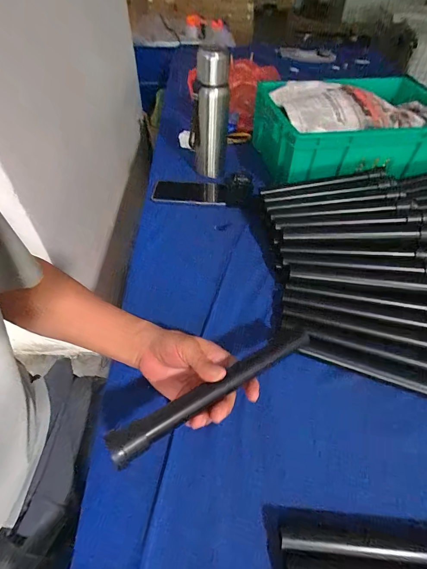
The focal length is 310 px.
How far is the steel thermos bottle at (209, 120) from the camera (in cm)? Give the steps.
Edge pixels: (215, 46), (205, 177)
Actual size ≈ 27.0 cm
Size in pixels = sqrt((215 - 205)^2 + (177 - 46)^2) = 131 px
Depth = focal length * actual size / size in pixels = 310 * 27.0 / 131 = 63.9 cm
